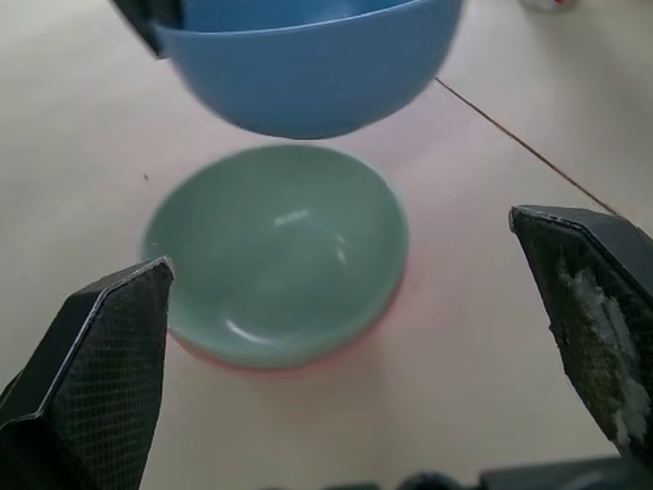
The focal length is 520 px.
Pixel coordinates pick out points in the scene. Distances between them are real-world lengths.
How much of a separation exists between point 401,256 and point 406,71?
9.4 centimetres

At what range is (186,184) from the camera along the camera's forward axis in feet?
0.932

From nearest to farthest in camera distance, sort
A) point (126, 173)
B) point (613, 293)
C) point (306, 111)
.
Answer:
1. point (613, 293)
2. point (306, 111)
3. point (126, 173)

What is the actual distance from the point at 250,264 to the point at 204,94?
0.352 feet

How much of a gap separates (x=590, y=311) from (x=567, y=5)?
0.466m

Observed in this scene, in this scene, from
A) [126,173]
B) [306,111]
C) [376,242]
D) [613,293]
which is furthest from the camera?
[126,173]

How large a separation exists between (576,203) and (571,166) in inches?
1.30

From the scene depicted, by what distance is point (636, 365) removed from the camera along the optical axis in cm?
6.8

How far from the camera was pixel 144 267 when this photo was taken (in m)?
0.092

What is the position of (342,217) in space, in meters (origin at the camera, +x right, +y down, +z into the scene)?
(0.009, -0.016, 0.301)

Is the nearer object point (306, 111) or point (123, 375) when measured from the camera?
point (123, 375)

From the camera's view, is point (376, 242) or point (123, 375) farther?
point (376, 242)

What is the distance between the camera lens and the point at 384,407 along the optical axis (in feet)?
0.829

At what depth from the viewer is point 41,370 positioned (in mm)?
63

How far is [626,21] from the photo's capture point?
0.447 metres

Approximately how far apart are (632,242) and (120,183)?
35.2 cm

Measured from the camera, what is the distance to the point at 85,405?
65 mm

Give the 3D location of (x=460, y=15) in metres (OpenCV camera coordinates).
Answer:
(0.056, -0.097, 0.215)

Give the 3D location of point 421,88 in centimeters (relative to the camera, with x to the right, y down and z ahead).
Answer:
(4.0, -6.7, 22.1)

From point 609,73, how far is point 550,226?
394 mm

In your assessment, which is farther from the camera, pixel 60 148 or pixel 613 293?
pixel 60 148

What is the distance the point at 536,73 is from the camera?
16.13 inches

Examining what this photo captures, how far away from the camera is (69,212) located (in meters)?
0.353
